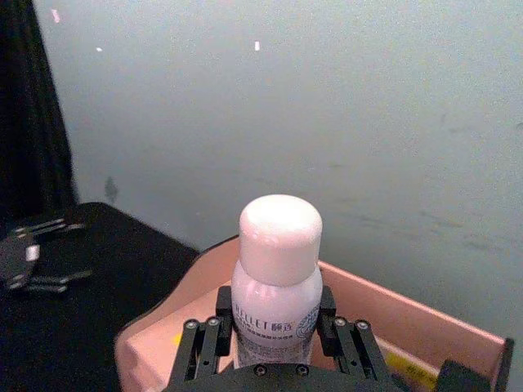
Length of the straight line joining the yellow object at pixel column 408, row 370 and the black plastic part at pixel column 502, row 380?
approximately 5.7 centimetres
